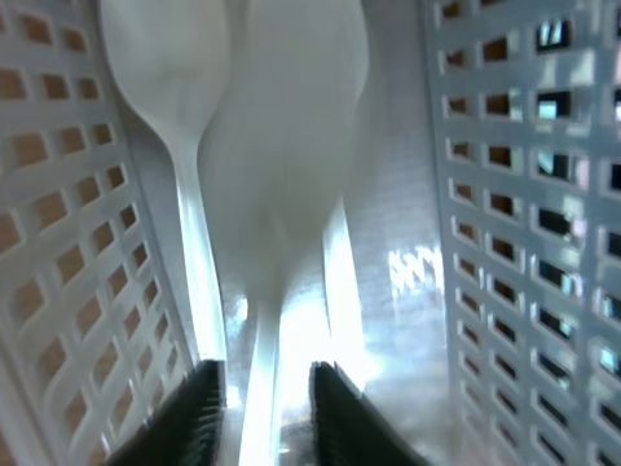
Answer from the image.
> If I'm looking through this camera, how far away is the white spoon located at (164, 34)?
The distance from the camera to the white spoon located at (164, 34) is 131 mm.
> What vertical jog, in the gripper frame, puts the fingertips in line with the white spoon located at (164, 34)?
For the arm to point straight at the white spoon located at (164, 34), its up/down shift in the gripper's own frame is 71 mm up.
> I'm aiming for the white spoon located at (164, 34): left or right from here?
Measured against the claw, the white spoon located at (164, 34) lies left.
